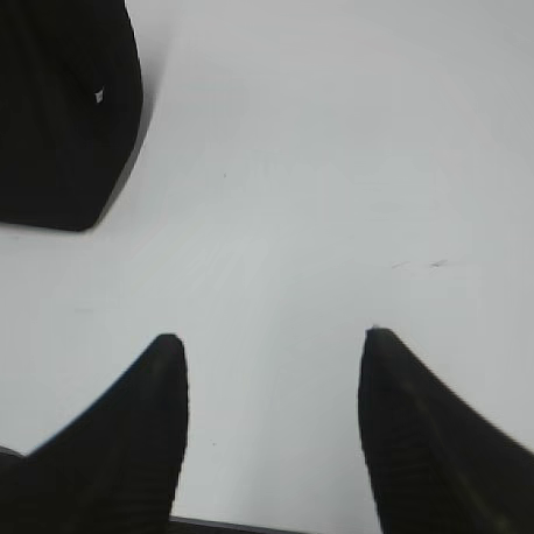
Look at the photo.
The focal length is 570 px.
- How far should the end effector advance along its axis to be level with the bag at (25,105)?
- About 25.5 cm.
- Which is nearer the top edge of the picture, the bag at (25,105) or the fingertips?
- The bag at (25,105).
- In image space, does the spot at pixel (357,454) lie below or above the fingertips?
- Below.
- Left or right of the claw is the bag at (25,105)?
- Left.
